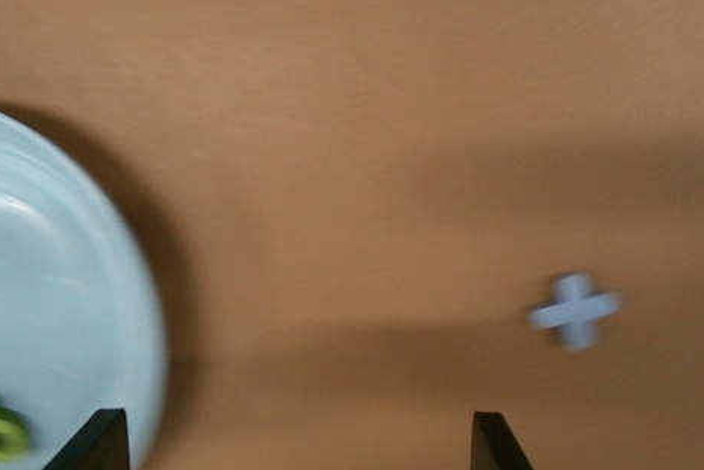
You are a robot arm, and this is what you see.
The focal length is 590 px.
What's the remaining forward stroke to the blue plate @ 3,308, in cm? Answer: 9.9 centimeters
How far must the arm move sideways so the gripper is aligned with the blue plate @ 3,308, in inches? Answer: Left 5.5 inches
